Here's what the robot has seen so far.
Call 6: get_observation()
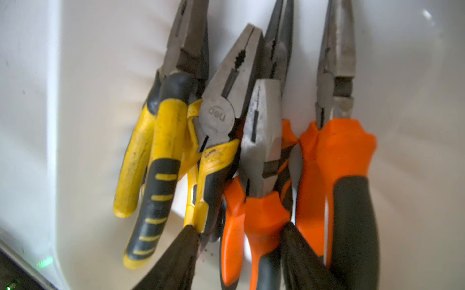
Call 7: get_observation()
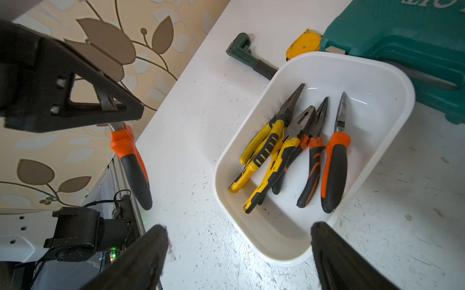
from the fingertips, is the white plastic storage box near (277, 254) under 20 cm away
yes
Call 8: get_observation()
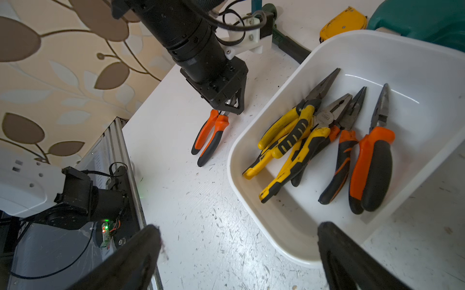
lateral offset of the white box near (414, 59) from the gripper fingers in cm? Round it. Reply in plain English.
19 cm to the right.
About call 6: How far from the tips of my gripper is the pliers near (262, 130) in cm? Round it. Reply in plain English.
I estimate 6 cm.
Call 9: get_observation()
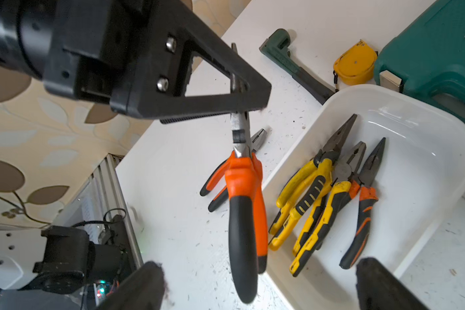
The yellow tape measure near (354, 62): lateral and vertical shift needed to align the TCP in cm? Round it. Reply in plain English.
Adjust 15 cm to the right and 4 cm up.
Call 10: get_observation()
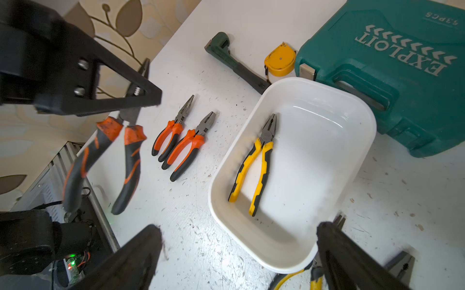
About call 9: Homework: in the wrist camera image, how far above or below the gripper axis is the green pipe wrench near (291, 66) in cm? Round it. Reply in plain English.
Estimate: 3 cm up.
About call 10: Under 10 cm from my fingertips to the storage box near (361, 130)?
no
